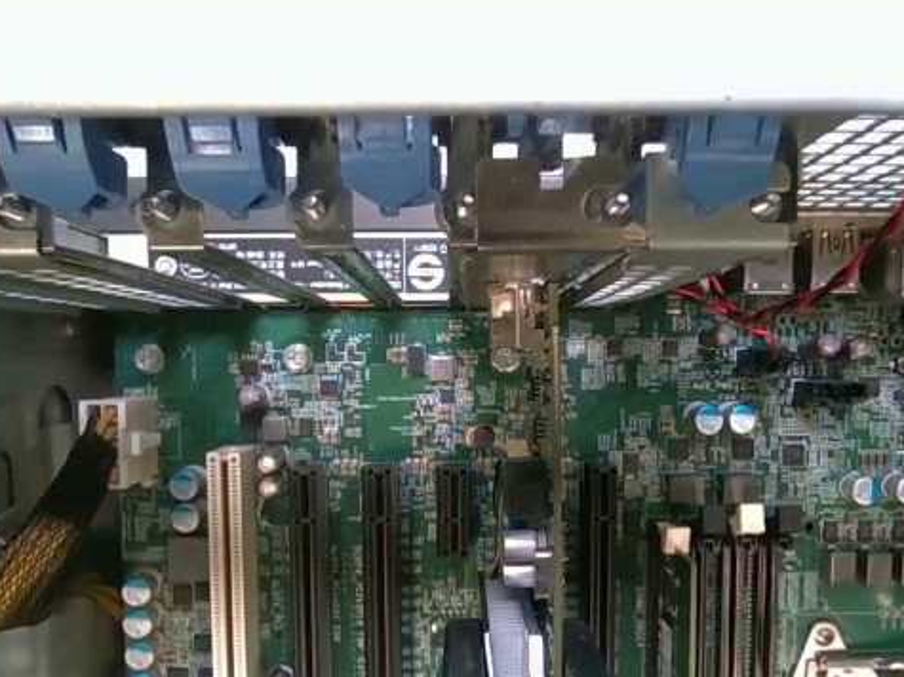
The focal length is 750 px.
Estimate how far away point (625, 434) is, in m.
0.213
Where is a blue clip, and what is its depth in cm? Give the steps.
Position in the image: (389, 153)
Edge pixels: (341, 165), (438, 165)
Apparent span = 438 - 341 = 97 px
Physical span ≈ 1.2 cm
Depth = focal length * physical span / apparent span = 750 * 1.2 / 97 = 9.3 cm
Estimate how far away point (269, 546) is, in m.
0.212
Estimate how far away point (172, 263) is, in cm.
12.6
